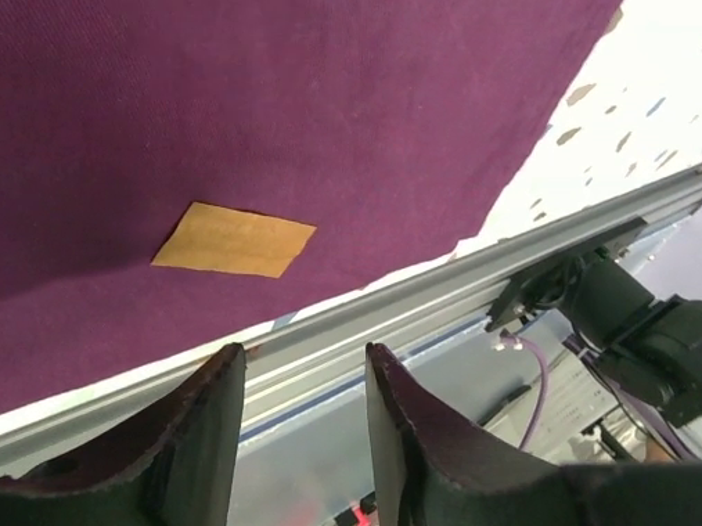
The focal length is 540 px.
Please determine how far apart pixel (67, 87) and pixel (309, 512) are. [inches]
roughly 23.3in
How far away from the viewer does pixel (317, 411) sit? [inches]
I'd say 14.0in.
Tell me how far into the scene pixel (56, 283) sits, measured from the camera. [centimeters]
Maybe 14.0cm.
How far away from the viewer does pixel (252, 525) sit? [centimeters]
Estimated at 49.1cm.
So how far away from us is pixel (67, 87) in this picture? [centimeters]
It's roughly 10.5cm from the lens.
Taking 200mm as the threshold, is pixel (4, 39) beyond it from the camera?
No.
